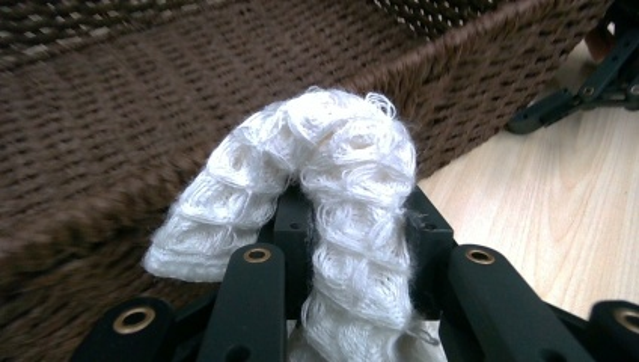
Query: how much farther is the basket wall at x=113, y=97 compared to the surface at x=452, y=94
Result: 4.1 inches
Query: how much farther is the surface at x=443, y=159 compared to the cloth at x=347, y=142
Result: 5.3 inches
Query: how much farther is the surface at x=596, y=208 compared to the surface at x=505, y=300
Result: 6.2 inches
